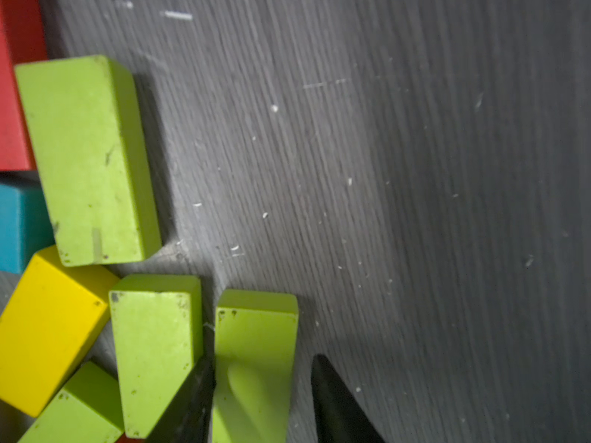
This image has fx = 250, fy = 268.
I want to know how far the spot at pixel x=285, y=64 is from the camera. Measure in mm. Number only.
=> 83
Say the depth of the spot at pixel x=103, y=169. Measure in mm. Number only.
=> 72
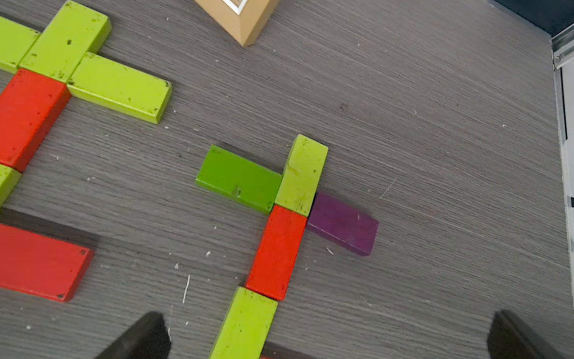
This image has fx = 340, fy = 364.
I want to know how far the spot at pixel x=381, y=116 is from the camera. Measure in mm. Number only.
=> 324
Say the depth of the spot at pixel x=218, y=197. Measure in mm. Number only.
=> 270
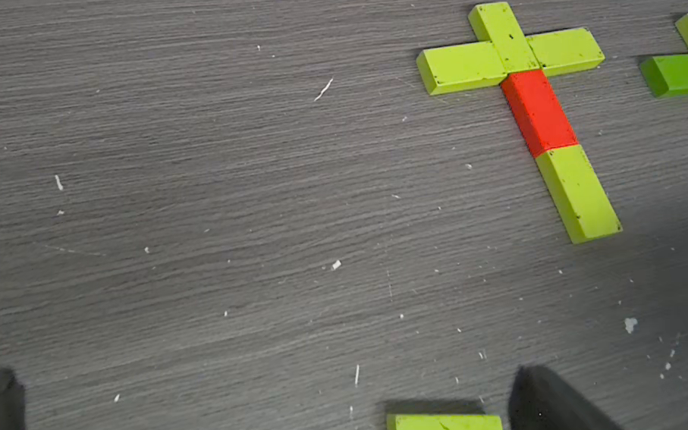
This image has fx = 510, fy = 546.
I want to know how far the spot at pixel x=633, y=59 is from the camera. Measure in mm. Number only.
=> 449
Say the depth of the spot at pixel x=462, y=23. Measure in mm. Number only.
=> 414
